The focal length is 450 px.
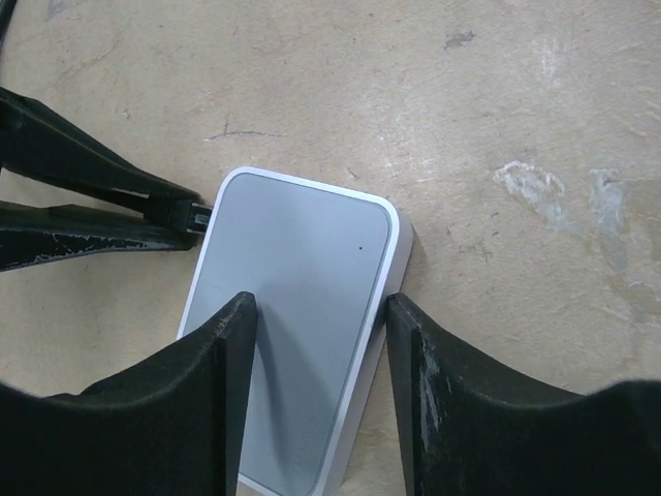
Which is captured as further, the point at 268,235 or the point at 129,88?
the point at 129,88

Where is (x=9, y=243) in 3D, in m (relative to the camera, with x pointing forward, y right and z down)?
(0.132, -0.096, -0.001)

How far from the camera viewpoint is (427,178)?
0.536 feet

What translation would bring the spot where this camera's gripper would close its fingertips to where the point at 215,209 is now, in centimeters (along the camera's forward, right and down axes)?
(1.7, -3.9, -4.2)

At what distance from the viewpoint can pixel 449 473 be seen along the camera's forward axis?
0.070 metres

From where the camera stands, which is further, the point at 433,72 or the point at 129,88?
the point at 129,88

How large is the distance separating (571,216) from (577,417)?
0.396ft

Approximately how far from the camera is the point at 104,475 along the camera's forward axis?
0.169 ft

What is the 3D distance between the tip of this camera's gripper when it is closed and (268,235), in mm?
38

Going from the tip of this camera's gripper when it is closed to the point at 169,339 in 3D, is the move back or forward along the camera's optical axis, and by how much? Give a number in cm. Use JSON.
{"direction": "forward", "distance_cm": 4.5}

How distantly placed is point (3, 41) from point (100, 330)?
0.650ft

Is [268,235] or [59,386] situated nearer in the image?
[268,235]

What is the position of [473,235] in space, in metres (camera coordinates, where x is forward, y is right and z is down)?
(0.155, 0.049, -0.004)

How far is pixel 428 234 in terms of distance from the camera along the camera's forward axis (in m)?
0.160

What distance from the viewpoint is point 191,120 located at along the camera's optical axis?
20.7 centimetres

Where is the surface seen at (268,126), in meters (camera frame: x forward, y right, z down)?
(0.191, -0.027, -0.051)

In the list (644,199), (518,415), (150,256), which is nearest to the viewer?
(518,415)

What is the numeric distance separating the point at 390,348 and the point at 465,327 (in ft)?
0.110

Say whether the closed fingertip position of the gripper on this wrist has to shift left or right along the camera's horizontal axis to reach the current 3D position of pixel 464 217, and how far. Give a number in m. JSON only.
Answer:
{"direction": "right", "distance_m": 0.050}

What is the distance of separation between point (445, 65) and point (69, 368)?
214mm

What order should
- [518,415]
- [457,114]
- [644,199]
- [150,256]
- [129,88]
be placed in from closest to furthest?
[518,415], [644,199], [457,114], [150,256], [129,88]

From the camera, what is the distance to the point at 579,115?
148 millimetres

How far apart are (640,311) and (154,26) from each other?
242 mm

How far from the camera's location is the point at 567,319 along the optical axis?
0.461ft

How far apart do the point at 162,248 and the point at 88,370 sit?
0.080 m

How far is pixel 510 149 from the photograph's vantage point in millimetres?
155

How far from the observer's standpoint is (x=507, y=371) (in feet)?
0.296
